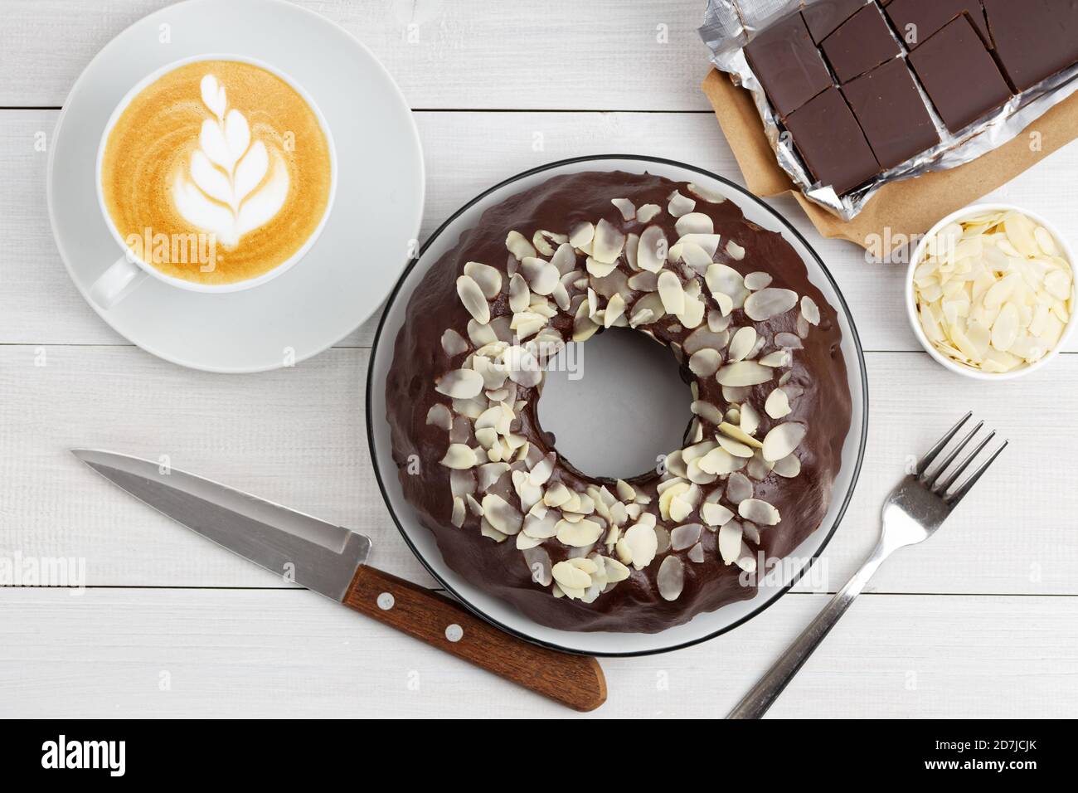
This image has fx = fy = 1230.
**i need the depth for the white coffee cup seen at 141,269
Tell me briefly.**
The z-distance from the camera to the white coffee cup seen at 141,269 is 49.0 cm.

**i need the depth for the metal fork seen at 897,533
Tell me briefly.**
The z-distance from the camera to the metal fork seen at 897,533 is 54.1 cm.

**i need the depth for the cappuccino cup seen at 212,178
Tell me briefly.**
The z-distance from the camera to the cappuccino cup seen at 212,178 is 48.0 cm.

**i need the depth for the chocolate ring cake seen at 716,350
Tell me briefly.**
The z-distance from the camera to the chocolate ring cake seen at 716,350 is 46.5 cm.

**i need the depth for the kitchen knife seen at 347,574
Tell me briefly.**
The z-distance from the camera to the kitchen knife seen at 347,574 is 53.0 cm.

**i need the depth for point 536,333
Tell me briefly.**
The z-distance from the camera to point 536,333 is 46.8 cm.

